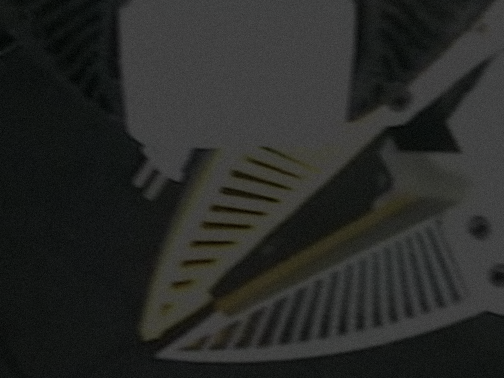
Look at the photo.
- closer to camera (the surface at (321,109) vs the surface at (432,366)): surface at (321,109)
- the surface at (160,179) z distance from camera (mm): 368
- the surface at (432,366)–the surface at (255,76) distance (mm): 311
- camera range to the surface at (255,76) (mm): 112
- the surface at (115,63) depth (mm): 114
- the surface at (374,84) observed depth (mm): 115
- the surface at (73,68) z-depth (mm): 111
